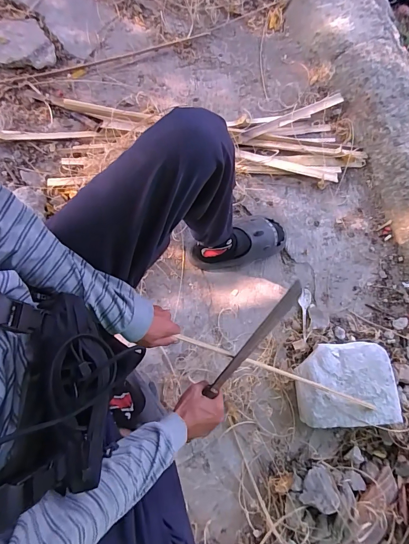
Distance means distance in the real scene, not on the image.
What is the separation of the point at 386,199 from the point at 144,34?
989 millimetres

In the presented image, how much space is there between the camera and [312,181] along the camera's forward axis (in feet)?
3.345

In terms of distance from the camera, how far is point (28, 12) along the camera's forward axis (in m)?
1.099

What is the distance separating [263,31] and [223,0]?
7.34 inches

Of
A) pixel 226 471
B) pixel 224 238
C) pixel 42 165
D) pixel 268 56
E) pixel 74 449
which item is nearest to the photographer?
pixel 74 449

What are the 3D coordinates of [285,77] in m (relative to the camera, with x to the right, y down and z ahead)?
(0.275, -0.663, 1.111)

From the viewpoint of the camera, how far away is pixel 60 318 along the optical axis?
15.73 inches

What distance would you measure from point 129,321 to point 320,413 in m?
0.559

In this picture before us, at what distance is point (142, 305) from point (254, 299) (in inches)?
18.97

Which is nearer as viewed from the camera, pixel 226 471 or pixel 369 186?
pixel 226 471

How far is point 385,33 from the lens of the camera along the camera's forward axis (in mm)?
1067

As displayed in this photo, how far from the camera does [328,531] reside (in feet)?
2.529

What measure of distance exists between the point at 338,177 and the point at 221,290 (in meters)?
0.505

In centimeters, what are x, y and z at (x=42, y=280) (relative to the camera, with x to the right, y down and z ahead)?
(-23.9, 1.3, 48.1)

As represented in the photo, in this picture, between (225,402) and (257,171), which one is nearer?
(225,402)

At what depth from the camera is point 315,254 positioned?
985mm

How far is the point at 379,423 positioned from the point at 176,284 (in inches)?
24.54

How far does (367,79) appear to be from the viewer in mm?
1035

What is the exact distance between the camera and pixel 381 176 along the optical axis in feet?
3.316

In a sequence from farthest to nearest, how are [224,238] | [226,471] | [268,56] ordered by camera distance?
[268,56], [226,471], [224,238]

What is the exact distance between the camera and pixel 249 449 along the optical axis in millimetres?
862

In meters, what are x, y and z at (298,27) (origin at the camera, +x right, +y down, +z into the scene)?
(0.328, -0.857, 1.143)

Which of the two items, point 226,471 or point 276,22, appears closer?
point 226,471
